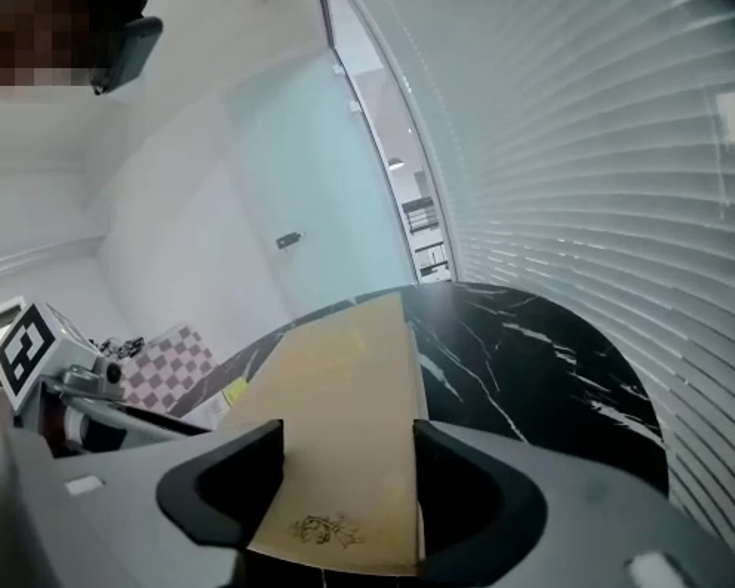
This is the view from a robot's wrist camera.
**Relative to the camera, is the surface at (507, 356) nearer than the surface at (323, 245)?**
Yes

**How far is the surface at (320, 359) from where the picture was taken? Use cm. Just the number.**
16.0

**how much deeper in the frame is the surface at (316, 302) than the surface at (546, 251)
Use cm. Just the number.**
142.8

